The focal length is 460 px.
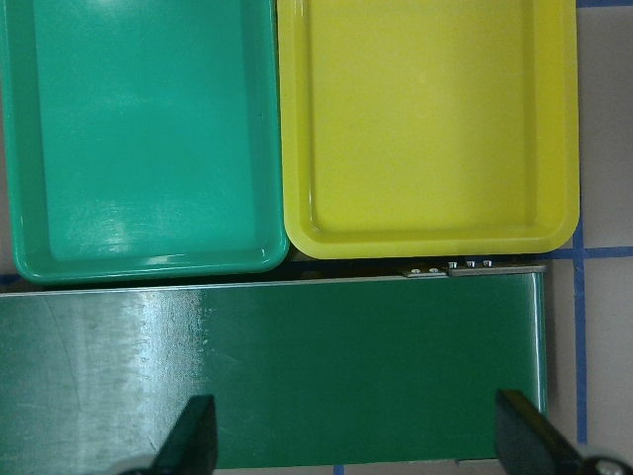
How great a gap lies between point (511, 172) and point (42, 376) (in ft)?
1.479

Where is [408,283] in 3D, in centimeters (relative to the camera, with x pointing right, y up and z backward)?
(7.3, -3.7, -37.3)

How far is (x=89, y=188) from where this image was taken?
43.9 centimetres

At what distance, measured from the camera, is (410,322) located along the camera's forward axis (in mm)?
374

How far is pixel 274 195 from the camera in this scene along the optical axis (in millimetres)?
421

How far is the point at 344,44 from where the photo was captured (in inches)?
17.07

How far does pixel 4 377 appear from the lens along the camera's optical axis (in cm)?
37.7

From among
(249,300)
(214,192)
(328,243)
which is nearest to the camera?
(249,300)

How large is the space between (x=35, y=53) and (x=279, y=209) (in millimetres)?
278

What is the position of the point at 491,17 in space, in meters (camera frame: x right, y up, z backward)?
(0.162, 0.207, -0.432)

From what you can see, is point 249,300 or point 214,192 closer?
point 249,300

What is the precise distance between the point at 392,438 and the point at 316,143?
26.8cm

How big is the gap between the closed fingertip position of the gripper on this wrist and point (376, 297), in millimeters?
216

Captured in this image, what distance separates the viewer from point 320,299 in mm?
374

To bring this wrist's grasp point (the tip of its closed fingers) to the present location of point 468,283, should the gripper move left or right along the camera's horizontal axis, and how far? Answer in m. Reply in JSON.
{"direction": "right", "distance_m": 0.109}

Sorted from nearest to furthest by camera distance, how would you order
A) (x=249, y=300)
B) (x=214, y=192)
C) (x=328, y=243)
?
1. (x=249, y=300)
2. (x=328, y=243)
3. (x=214, y=192)

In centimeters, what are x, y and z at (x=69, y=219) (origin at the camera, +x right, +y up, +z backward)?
(-23.8, 1.8, -44.0)

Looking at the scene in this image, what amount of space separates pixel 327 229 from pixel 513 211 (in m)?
0.177

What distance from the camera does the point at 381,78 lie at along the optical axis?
0.434m

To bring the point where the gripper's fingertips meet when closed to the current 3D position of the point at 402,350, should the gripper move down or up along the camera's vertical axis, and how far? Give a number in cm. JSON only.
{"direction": "down", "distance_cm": 3.5}

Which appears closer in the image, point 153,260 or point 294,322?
point 294,322

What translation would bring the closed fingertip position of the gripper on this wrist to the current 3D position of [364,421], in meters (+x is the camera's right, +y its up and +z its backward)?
(0.026, -0.092, -0.216)

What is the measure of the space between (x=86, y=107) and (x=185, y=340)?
0.244m

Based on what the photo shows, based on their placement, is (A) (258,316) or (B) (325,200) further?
(B) (325,200)

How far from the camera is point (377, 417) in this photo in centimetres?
37.6

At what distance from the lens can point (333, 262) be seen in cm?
44.1

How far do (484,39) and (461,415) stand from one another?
0.339 metres
